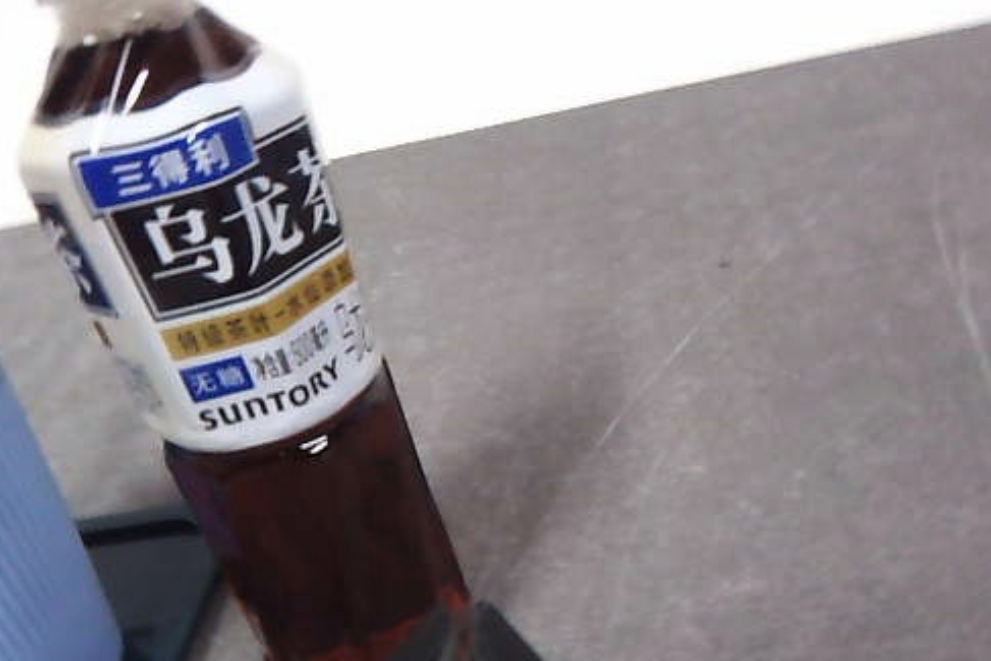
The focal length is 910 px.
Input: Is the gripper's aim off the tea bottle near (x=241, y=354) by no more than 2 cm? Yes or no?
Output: No
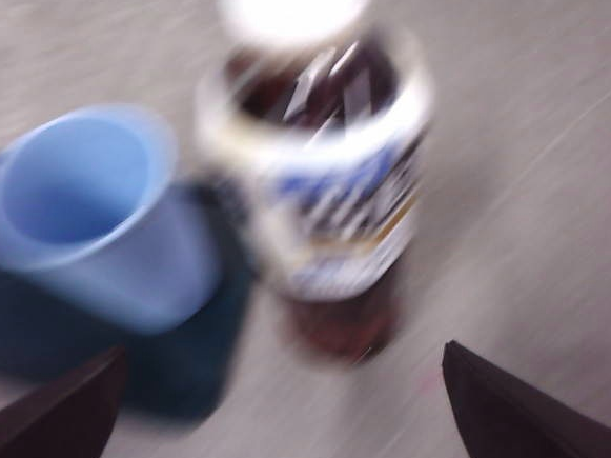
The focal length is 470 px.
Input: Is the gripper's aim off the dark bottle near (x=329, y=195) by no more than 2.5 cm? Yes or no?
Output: No
